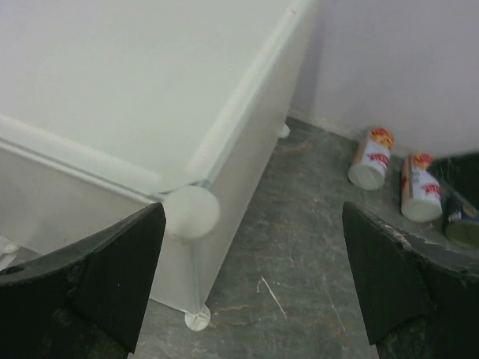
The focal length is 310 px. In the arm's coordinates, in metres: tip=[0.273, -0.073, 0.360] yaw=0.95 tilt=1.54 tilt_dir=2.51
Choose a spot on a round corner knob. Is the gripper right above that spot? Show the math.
Round corner knob: at (192, 211)
Going straight down, the gripper lands at: (206, 336)
Offset right in the picture ≈ -0.029 m
Offset up in the picture ≈ 0.015 m
Picture right, in the arm's axes = (cos(yaw), sin(yaw)) = (cos(0.95), sin(0.95)) = (0.582, 0.813)
Picture up, in the arm's axes = (-sin(yaw), cos(yaw)) = (-0.813, 0.582)
Move = offset right × picture right + offset up × picture up = -0.029 × (0.582, 0.813) + 0.015 × (-0.813, 0.582) = (-0.029, -0.015) m
New position = tip + move = (0.273, -0.073) + (-0.029, -0.015) = (0.244, -0.088) m
Distance to move = √((-0.029)² + (-0.015)²) = 0.033 m
Lined up (within 0.02 m)? 0.033 ≥ 0.02, so no
